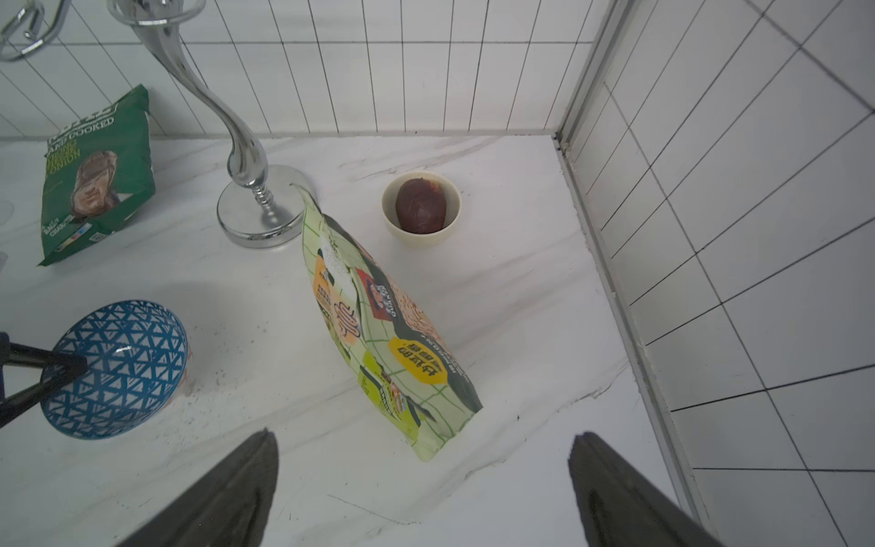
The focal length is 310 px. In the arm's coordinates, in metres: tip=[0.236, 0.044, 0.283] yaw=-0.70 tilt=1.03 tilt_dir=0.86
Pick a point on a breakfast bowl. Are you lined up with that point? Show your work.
Breakfast bowl: pixel (417, 240)
Where the gripper would land if lowered straight down: (422, 473)
Error right in the picture ≈ -0.011 m
Error up in the picture ≈ 0.249 m
Picture right, in the arm's axes = (cos(yaw), sin(yaw)) = (cos(-0.70), sin(-0.70)) = (0.765, -0.644)
Picture up, in the arm's axes = (-sin(yaw), cos(yaw)) = (0.644, 0.765)
Move = error right × picture right + error up × picture up = -0.011 × (0.765, -0.644) + 0.249 × (0.644, 0.765) = (0.152, 0.198) m
New position = tip + move = (0.236, 0.044) + (0.152, 0.198) = (0.388, 0.242) m
Length of the move = √(0.152² + 0.198²) = 0.250 m
Lined up (within 0.02 m)? 0.250 ≥ 0.02, so no
